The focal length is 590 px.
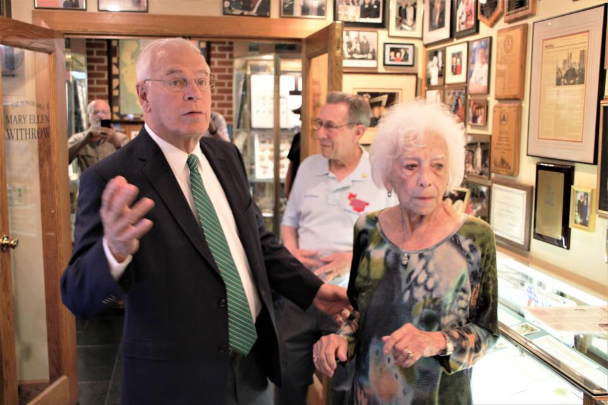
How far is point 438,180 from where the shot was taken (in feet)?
5.51

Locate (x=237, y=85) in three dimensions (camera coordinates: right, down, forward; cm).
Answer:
(-69, -122, 619)

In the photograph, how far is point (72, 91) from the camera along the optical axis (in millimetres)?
6355

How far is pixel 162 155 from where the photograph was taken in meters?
1.78

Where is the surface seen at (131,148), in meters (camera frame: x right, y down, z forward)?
(-0.53, -0.17, 1.80)

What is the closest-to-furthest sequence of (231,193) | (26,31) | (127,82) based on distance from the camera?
(231,193) < (26,31) < (127,82)

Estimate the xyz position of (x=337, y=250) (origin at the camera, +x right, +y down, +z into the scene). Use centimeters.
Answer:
(17, 24, 298)

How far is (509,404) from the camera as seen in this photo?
7.57ft

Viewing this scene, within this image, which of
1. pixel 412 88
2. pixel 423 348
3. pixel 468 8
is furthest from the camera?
pixel 412 88

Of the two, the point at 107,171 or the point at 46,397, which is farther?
the point at 46,397

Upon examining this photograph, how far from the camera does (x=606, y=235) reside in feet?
8.41

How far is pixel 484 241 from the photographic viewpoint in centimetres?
164

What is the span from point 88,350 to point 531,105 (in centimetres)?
372

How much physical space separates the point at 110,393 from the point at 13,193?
1542 millimetres

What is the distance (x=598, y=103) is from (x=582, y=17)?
41 centimetres

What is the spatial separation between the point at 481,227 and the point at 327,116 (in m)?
1.62

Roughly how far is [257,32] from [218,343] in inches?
107

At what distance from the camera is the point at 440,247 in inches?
64.9

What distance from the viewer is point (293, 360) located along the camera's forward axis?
296cm

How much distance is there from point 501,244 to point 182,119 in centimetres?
232

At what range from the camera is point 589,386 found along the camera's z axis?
1711 mm

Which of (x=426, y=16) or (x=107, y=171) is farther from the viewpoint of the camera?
(x=426, y=16)

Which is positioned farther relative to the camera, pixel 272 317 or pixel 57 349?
pixel 57 349
